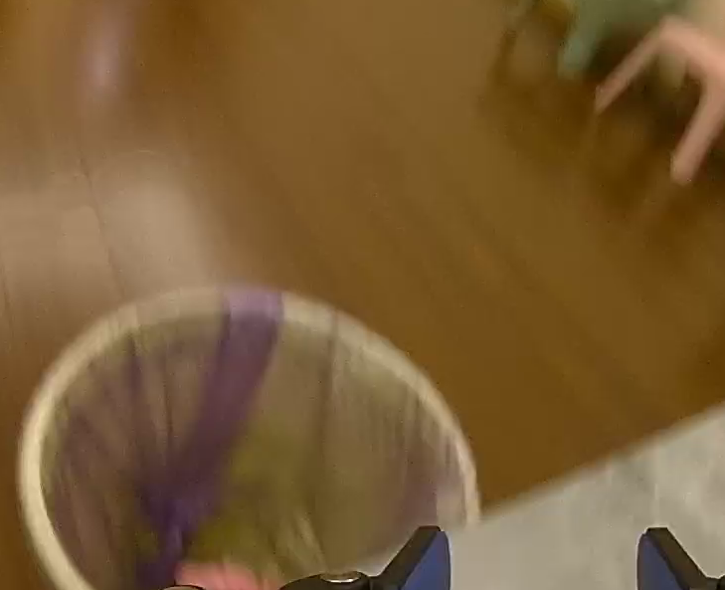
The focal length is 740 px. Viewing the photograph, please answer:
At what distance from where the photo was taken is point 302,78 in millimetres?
1364

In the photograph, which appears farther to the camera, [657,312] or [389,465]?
[657,312]

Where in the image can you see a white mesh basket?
[244, 448]

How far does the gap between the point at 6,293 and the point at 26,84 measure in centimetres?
48.3

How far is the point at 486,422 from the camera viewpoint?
2.846 ft

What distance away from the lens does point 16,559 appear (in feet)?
1.898

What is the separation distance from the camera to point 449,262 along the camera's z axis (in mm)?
1079

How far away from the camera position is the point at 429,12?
1.856 m

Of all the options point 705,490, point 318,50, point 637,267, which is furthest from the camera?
point 318,50

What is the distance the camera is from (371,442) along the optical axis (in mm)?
494

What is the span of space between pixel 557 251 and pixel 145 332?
86.9 cm

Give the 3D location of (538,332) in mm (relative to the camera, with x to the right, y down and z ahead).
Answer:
(245, 52, 1018)

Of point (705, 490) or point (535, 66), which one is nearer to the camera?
point (705, 490)

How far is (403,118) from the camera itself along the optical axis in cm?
136.1

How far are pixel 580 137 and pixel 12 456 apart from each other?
1.317m

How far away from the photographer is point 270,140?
46.38 inches

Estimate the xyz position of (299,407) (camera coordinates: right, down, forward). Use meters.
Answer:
(-0.044, 0.076, 0.512)

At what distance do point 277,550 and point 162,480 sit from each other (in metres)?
0.113
